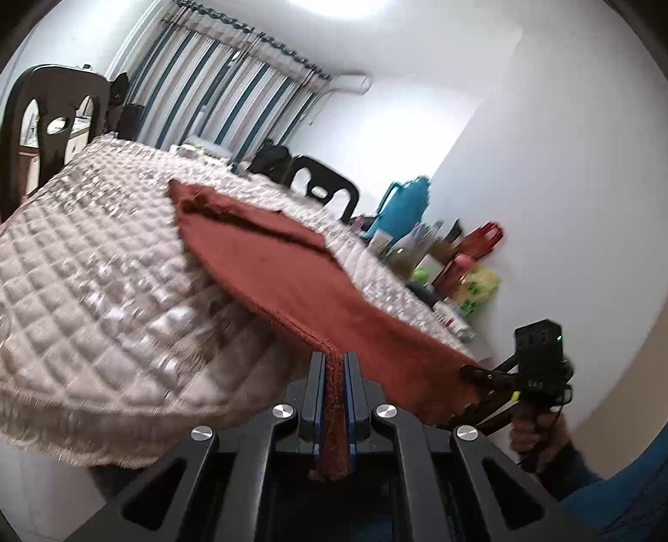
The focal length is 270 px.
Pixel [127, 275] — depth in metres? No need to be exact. 0.19 meters
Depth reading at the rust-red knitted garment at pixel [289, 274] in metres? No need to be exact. 0.37 meters
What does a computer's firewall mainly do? Filters network traffic
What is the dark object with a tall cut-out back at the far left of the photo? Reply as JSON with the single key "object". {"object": "chair"}
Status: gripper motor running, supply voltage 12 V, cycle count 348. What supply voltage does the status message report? The reported supply voltage is 12 V.
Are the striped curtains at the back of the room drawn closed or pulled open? The striped curtains are drawn closed.
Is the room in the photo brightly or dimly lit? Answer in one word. Brightly
